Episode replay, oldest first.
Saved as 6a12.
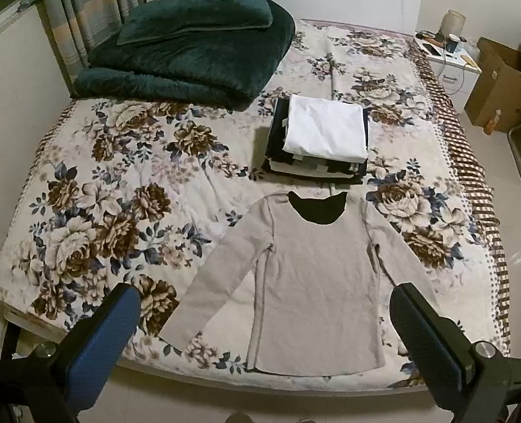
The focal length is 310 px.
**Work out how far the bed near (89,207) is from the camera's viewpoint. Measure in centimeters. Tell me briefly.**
Around 80.3 cm.

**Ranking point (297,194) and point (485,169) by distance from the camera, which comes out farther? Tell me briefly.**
I think point (485,169).

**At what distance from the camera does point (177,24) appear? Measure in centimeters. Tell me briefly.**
About 101.8 cm.

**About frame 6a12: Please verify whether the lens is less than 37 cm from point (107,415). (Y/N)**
N.

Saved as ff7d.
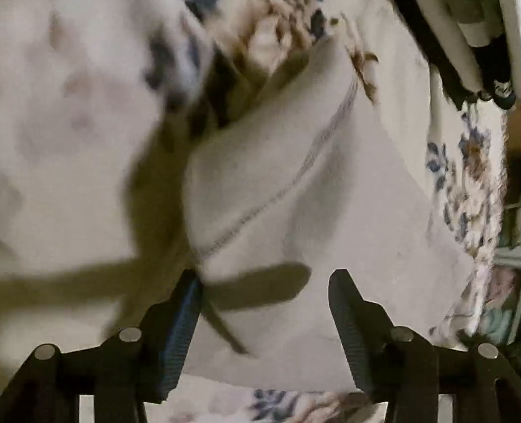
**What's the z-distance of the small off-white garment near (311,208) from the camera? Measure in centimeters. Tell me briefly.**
Maybe 13.9 cm.

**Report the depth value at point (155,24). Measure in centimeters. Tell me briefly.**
Somewhere near 11.0 cm.

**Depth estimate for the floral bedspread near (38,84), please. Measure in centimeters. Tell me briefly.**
Looks like 8.7 cm.

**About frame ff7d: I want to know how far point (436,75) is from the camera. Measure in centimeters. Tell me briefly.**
Roughly 30.3 cm.

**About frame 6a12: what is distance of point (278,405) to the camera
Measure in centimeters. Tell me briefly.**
It's roughly 93.9 cm from the lens.

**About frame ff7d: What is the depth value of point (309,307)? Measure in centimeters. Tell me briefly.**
Maybe 15.2 cm.

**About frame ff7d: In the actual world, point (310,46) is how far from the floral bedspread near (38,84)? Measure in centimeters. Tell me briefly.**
That's roughly 16.0 cm.

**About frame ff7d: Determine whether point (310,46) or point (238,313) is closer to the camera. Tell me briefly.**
That would be point (238,313).

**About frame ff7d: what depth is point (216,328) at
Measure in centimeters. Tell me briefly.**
I'd say 14.2 cm.

